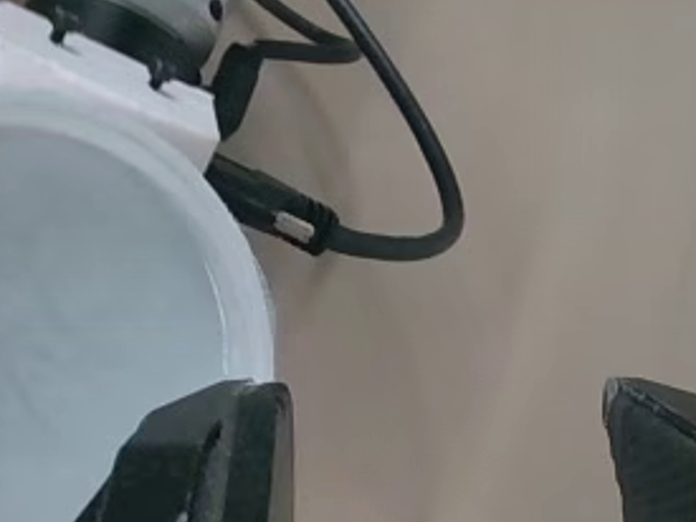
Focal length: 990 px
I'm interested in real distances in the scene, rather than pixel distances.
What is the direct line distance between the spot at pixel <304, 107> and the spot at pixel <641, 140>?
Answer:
It comes to 6.2 in.
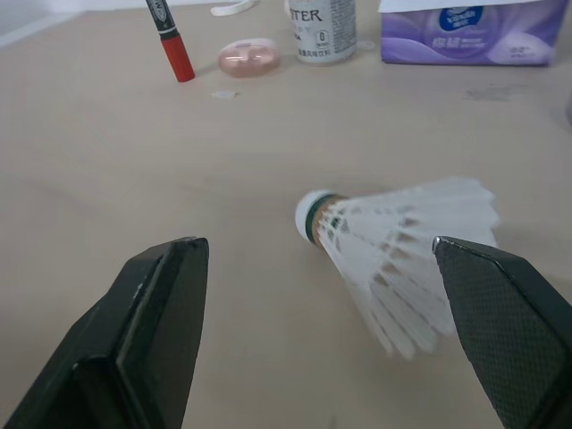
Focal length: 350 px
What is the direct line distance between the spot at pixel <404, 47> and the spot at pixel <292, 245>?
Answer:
It comes to 8.4 in.
